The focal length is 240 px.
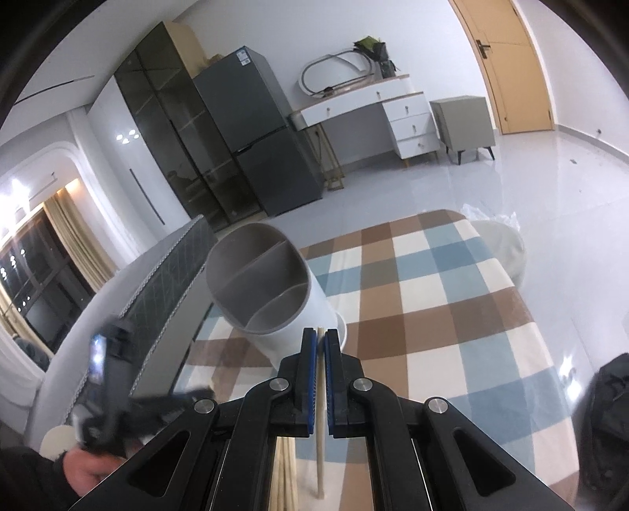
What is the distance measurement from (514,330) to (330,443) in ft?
0.797

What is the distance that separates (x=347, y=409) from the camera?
7.4 cm

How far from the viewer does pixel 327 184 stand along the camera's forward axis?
6.680ft

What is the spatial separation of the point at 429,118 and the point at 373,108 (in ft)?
1.947

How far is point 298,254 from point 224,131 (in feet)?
5.813

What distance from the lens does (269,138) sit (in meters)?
1.545

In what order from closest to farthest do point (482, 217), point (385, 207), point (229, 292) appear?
1. point (229, 292)
2. point (482, 217)
3. point (385, 207)

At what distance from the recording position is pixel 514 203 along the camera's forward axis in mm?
876

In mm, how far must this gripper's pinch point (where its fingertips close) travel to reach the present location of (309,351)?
26

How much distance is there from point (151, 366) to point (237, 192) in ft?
5.484

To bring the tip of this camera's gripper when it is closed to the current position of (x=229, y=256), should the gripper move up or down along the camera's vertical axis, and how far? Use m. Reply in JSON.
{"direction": "up", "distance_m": 0.056}

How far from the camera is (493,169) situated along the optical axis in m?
1.189

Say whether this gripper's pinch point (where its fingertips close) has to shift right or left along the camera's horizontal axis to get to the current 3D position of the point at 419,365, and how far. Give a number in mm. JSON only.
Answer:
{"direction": "right", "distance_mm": 110}

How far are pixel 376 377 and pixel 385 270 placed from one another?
0.615ft

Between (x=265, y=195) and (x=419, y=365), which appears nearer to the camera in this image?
(x=419, y=365)

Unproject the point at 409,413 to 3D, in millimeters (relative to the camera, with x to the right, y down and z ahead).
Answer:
(32, 50, 73)

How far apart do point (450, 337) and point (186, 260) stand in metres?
1.065

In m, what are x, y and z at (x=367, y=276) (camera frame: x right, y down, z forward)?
(0.077, 0.006, 0.397)

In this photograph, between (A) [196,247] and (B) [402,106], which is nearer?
(A) [196,247]

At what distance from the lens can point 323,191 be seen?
1.965 m

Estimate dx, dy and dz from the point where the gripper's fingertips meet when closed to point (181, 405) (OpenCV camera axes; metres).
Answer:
(-0.121, 0.078, 0.032)

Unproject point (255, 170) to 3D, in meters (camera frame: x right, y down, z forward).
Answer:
(-0.506, -0.799, 1.713)

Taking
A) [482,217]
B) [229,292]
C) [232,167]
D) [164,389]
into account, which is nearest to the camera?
[229,292]

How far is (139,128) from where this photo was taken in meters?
1.522

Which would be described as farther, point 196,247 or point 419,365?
point 196,247

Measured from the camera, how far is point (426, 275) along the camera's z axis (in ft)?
1.119

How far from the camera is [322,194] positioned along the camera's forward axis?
1.893 meters
